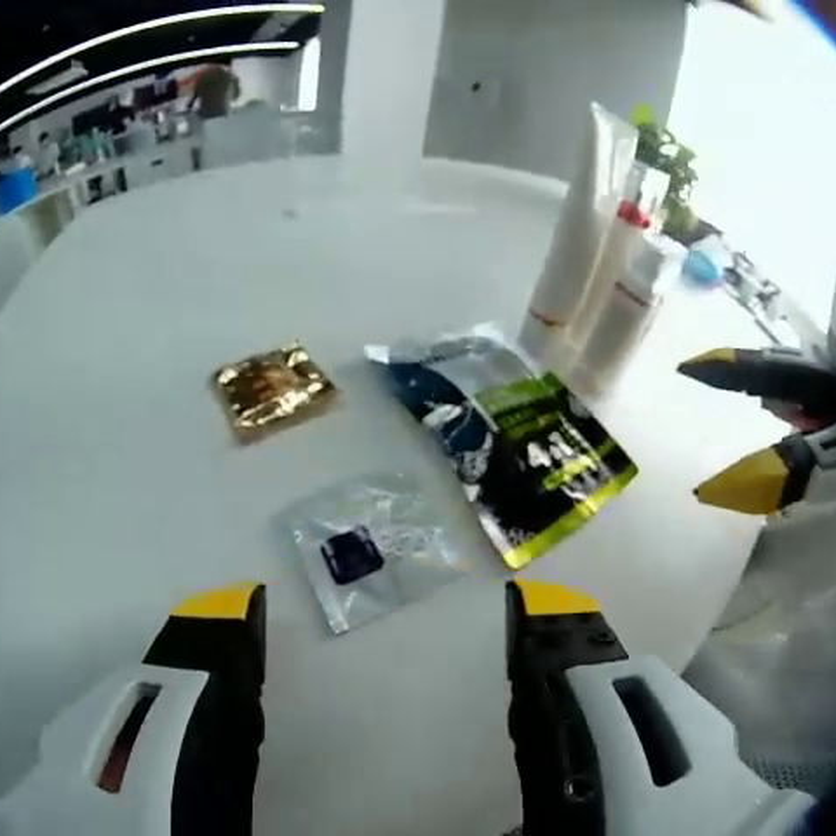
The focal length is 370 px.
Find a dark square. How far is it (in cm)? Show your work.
Pixel: (363, 549)
Opposite edges: (328, 566), (375, 543)
Apparent size = √((375 - 328)² + (566 - 543)²) = 52 px
Real size ≈ 2.3 cm
Distance = focal length · real size / apparent size = 370 · 2.3 / 52 = 16.4 cm
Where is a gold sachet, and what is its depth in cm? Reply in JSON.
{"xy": [274, 387], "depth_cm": 21.2}
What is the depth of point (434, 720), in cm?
10.8
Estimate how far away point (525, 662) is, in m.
0.069
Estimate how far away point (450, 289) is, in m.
0.309
